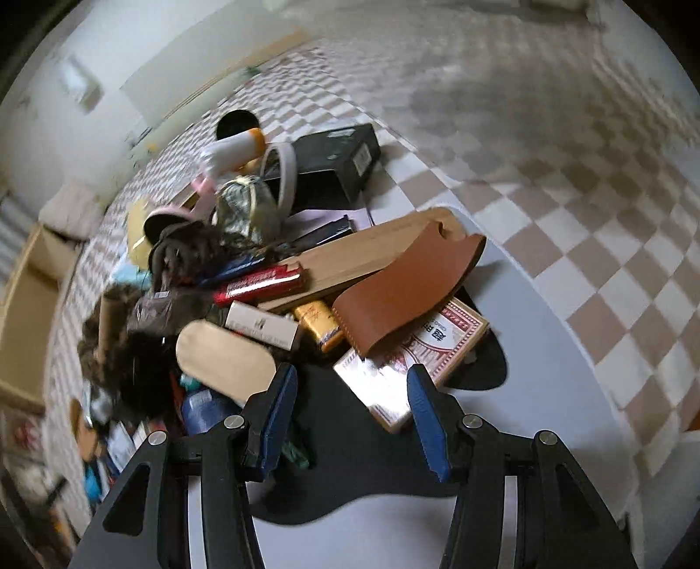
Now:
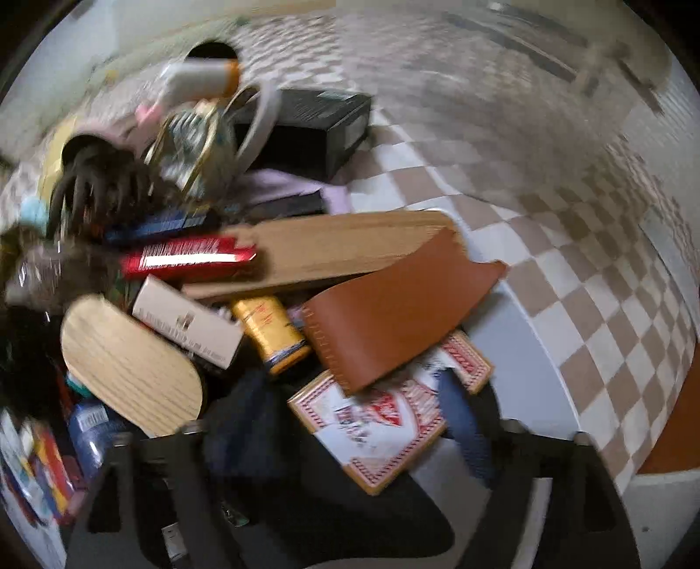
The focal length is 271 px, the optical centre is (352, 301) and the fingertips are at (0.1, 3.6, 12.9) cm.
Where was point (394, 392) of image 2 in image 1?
[404, 351]
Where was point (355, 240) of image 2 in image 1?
[369, 248]
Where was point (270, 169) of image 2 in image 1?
[306, 209]
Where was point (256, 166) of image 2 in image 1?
[295, 210]
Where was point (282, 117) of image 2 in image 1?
[302, 167]
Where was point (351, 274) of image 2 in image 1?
[367, 274]
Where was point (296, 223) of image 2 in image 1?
[327, 246]
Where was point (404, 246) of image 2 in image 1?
[405, 243]
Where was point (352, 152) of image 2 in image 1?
[368, 175]
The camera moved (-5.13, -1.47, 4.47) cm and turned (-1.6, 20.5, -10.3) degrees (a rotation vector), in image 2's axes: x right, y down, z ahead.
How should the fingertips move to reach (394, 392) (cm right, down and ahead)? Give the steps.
Match in image 1: (404, 351)
Lens distortion: small
Corrected for the turn = (404, 351) rotated by (1.6, -20.5, 10.3) degrees = (297, 343)
Disparity in x = 297 − 394 = -97 px
Pixels from centre = 297 − 352 = -55 px
Depth = (focal length × move right − pixels from centre × move ahead) / disparity = (271 × (-5.13) − (-55) × 4.47) / (-97) = (-1390.23 − (-245.85)) / (-97) = -1144.38 / (-97) = 11.8 cm
Right of the camera ≈ 1.9 cm
Down from the camera ≈ 4.2 cm
Offset = (right, down, depth) − fingertips = (1.9, 4.2, 11.8) − (0.1, 3.6, 12.9) = (1.8, 0.6, -1.1) cm
Between the fingers? yes
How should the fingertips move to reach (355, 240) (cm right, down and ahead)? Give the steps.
Match in image 1: (369, 248)
Lens distortion: small
Corrected for the turn = (369, 248) rotated by (1.6, -20.5, 10.3) degrees = (281, 233)
Disparity in x = 281 − 355 = -74 px
Pixels from centre = 281 − 352 = -71 px
Depth = (focal length × move right − pixels from centre × move ahead) / disparity = (271 × (-5.13) − (-71) × 4.47) / (-74) = (-1390.23 − (-317.37)) / (-74) = -1072.86 / (-74) = 14.5 cm
Right of the camera = (x − centre x) × depth / focal length = (355 − 352) × 14.5 / 271 = 0.2 cm
Down from the camera = (y − centre y) × depth / focal length = (240 − 301) × 14.5 / 271 = -3.3 cm
Offset = (right, down, depth) − fingertips = (0.2, -3.3, 14.5) − (0.1, 3.6, 12.9) = (0.1, -6.9, 1.6) cm
Between the fingers? no
